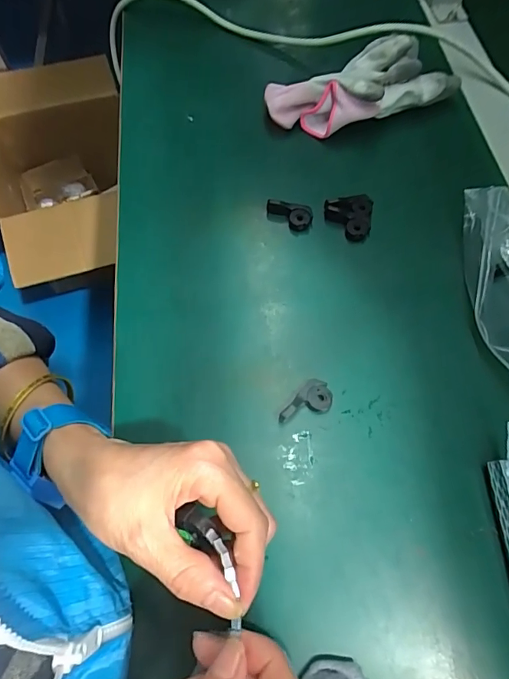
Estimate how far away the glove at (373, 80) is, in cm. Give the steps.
Opposite edges: (278, 125), (444, 72)
Real size ≈ 18.9 cm
Size in the image = sqrt((444 - 278)^2 + (125 - 72)^2) = 174 px
Focal length ≈ 430 px
Depth = focal length * real size / size in the image = 430 * 18.9 / 174 = 46.7 cm
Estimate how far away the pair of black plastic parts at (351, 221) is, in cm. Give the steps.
Opposite edges: (324, 215), (372, 215)
Real size ≈ 4.6 cm
Size in the image = 372 - 324 = 48 px
Depth = focal length * real size / size in the image = 430 * 4.6 / 48 = 41.2 cm
